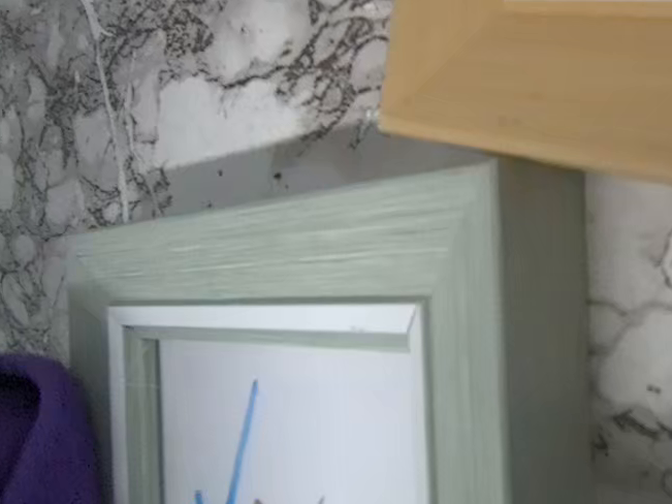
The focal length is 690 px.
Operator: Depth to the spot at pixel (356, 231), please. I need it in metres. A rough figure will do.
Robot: 0.11 m
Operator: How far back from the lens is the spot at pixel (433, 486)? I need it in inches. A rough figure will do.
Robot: 4 in
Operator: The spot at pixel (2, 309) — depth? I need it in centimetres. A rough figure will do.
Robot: 28 cm
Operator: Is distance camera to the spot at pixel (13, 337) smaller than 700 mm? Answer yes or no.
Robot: yes
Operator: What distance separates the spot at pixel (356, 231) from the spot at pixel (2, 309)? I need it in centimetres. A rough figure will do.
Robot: 21 cm
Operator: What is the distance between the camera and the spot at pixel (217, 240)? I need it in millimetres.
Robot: 144 mm
